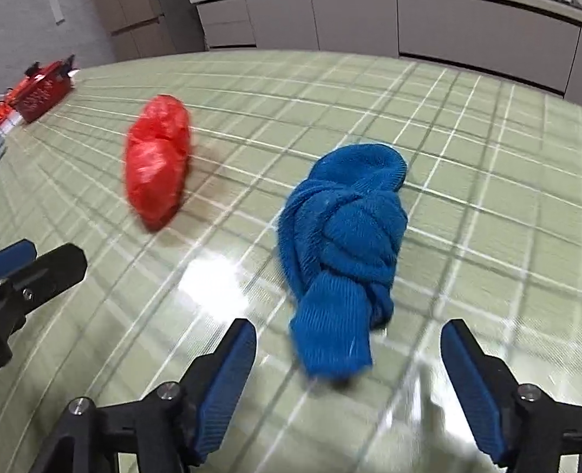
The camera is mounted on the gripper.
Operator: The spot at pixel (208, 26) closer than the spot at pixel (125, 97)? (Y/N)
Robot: N
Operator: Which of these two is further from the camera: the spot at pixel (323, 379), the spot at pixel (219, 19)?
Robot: spot at pixel (219, 19)
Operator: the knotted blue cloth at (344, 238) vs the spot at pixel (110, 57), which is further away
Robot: spot at pixel (110, 57)
